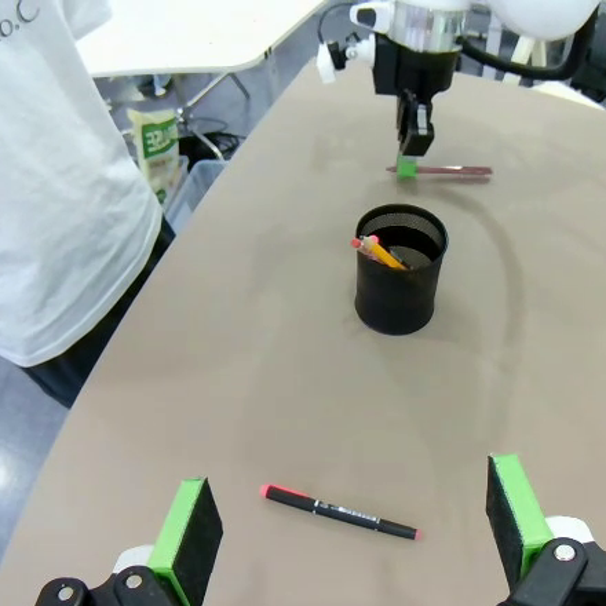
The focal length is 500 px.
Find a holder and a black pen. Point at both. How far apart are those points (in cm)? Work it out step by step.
Holder: at (400, 269), depth ≈ 41.6 cm
Black pen: at (342, 511), depth ≈ 39.3 cm
Difference in the image plane ≈ 20.6 cm
Depth difference = 41.6 - 39.3 = 2.3 cm
Straight-line distance = sqrt(difference in the image plane^2 + depth difference^2) = sqrt(20.6^2 + 2.3^2) = 20.7 cm
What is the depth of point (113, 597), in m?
0.10
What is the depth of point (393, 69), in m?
0.49
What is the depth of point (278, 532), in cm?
39.5
